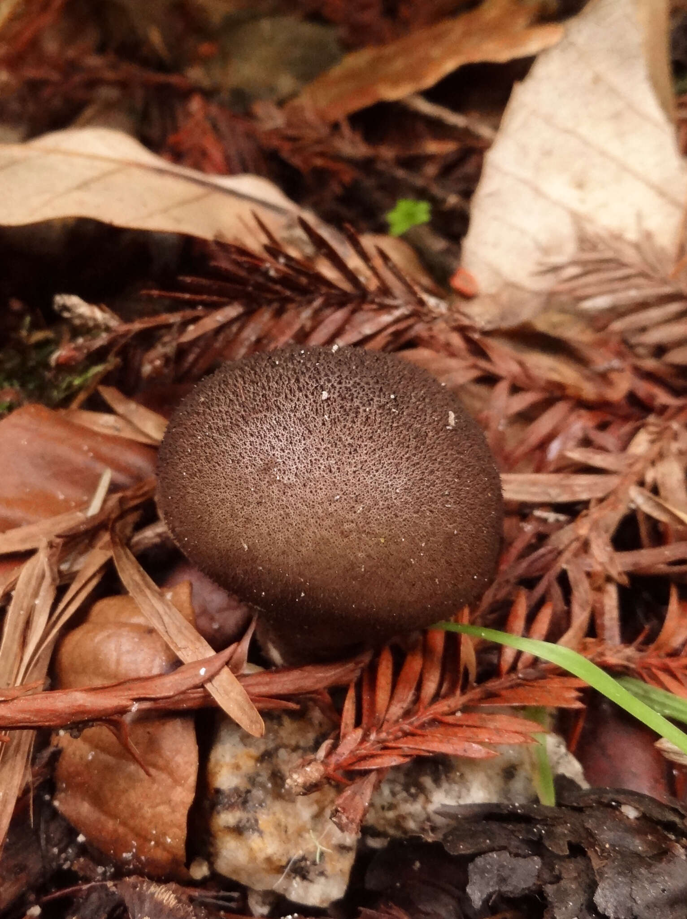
[request] Can I get the width of the light-colored rock at (304, 824)? Report lengths in inches.
[reply] The light-colored rock at (304, 824): about 0.8 in.
[request] What is the real-world size of the light-colored rock at (304, 824) at its longest? Report lengths in inches.
[reply] 1.6 in.
[request] What's the grasp width for the brown fallen leaf at (106, 763)? Report lengths in inches.
[reply] That'd be about 0.6 in.
[request] Hey, how wide's the brown puffball mushroom at (333, 494)? Report lengths in inches.
[reply] 1.4 in
[request] Please tell me the depth of the light-colored rock at (304, 824) as seen from the camera. Report lengths in inches.
[reply] It's about 4.2 in away.
[request] Give me the range from the camera to the brown fallen leaf at (106, 763). Report lengths in inches.
[reply] Roughly 4.2 in from the viewpoint.
